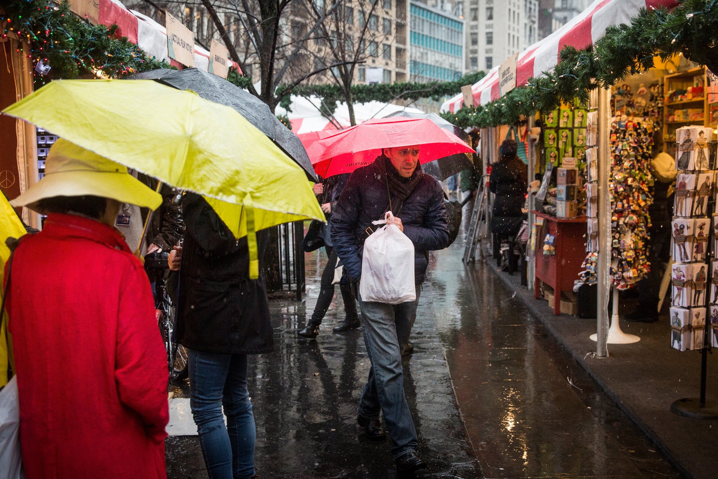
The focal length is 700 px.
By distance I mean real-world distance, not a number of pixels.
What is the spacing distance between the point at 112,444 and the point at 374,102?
702 inches

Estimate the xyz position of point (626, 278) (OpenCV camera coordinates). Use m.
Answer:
(2.54, 0.37, 6.50)

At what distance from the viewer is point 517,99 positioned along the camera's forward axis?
7472mm

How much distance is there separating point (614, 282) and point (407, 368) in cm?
216

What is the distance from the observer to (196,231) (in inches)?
124

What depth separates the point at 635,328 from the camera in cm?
744

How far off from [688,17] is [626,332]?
4342 mm

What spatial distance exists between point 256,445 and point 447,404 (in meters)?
1.56

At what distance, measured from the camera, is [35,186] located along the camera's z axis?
237 centimetres

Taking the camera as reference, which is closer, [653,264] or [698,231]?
[698,231]

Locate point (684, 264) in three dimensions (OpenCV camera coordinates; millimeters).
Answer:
(2285, 177, 4797)

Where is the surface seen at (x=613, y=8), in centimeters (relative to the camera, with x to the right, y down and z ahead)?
(187, -169, 504)

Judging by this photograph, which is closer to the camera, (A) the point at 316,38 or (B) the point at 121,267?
(B) the point at 121,267

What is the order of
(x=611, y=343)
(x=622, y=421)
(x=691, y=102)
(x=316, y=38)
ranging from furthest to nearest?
(x=316, y=38)
(x=691, y=102)
(x=611, y=343)
(x=622, y=421)

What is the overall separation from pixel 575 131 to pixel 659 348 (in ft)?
10.7

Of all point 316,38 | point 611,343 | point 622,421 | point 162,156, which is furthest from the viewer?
point 316,38

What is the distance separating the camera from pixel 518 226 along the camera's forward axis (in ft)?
37.0

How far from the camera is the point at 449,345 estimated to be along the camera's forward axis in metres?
7.22

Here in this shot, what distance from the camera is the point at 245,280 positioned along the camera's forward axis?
130 inches

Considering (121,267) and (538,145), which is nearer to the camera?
(121,267)

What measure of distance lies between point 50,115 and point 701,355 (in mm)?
5203

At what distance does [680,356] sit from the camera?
629cm

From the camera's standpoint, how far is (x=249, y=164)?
225 cm
